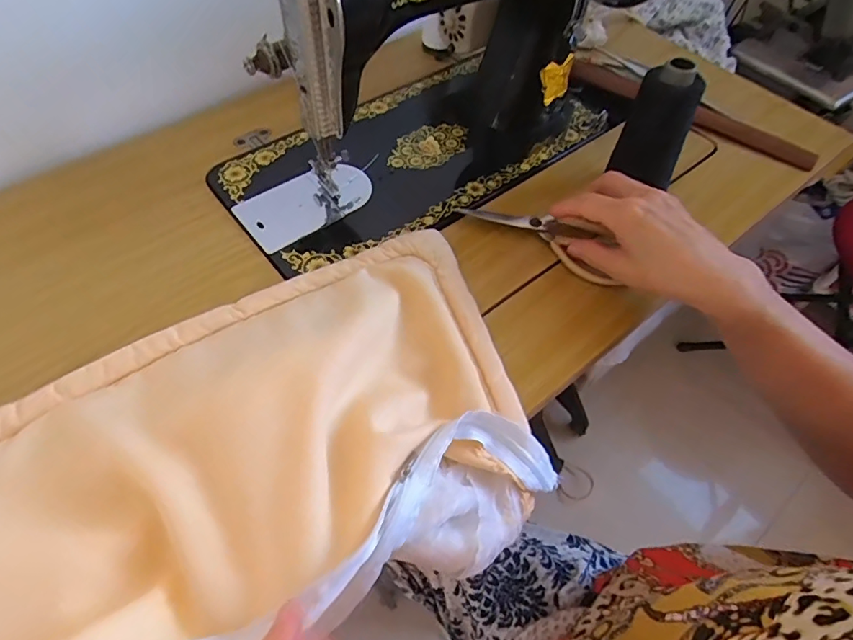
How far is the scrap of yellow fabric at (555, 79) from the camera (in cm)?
48.9
